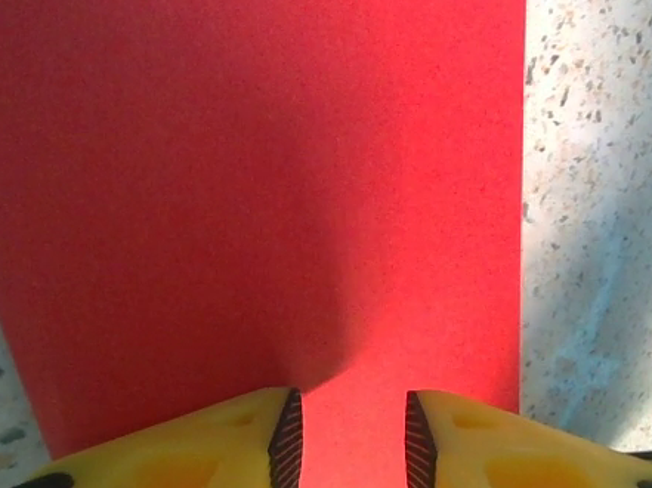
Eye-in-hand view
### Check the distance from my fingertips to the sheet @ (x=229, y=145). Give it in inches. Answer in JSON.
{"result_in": 2}

